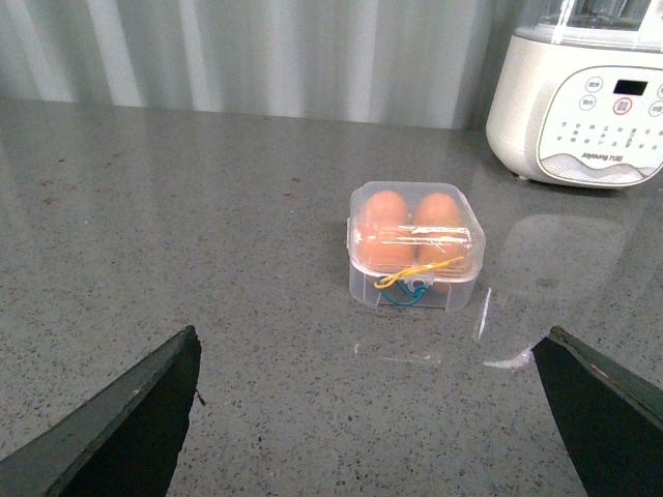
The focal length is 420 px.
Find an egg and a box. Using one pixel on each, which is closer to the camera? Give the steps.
Egg: pixel (385, 209), depth ≈ 33.1 cm
Box: pixel (415, 233), depth ≈ 30.0 cm
Depths: 30.0 < 33.1
Answer: box
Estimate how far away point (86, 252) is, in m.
0.362
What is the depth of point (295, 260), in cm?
36.7
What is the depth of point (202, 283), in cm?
33.3
